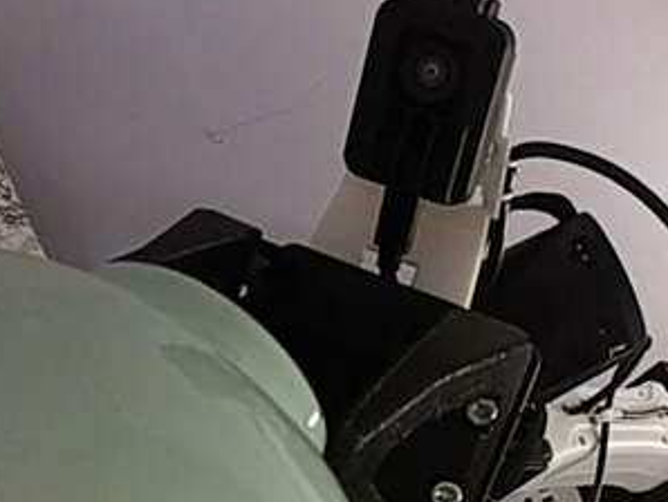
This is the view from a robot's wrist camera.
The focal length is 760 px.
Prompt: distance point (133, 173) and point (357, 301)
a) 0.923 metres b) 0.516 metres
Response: b

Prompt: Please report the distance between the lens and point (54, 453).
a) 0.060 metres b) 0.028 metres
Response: a

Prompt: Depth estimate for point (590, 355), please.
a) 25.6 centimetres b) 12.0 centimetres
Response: a

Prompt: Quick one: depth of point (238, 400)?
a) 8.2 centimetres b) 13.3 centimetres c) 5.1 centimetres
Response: a

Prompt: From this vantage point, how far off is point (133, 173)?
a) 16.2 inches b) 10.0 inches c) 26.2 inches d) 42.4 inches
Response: c

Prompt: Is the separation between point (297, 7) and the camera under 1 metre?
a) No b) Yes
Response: b

